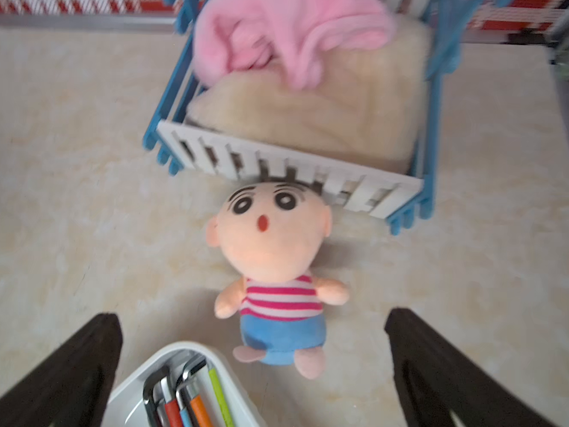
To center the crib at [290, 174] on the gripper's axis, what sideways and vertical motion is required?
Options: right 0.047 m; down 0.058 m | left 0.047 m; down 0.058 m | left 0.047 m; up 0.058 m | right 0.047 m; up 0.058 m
right 0.047 m; down 0.058 m
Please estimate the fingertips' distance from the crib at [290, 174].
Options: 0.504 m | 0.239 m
0.239 m
